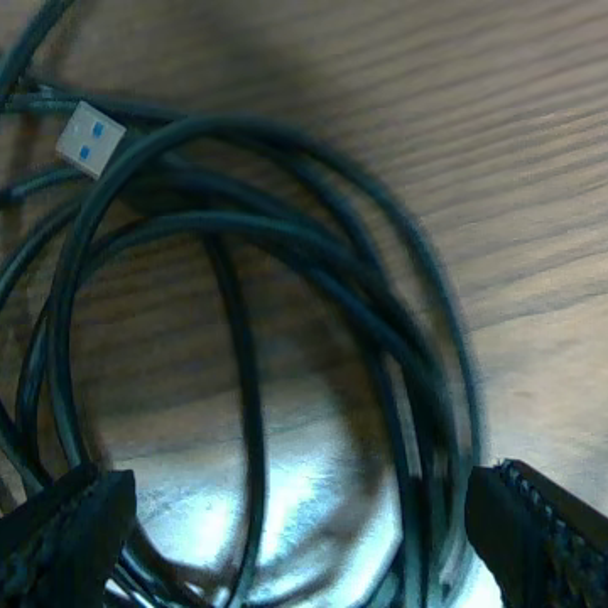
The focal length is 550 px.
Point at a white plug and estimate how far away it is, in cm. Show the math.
Pixel: (92, 134)
Edge pixels: (74, 164), (104, 114)
Size in pixels = √((104 - 74)² + (164 - 114)²) = 58 px
Real size ≈ 1.3 cm
Distance from the camera = focal length × real size / size in pixels = 550 × 1.3 / 58 = 12.3 cm
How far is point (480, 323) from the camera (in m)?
0.146
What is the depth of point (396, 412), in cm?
14.1
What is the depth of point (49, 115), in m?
0.133
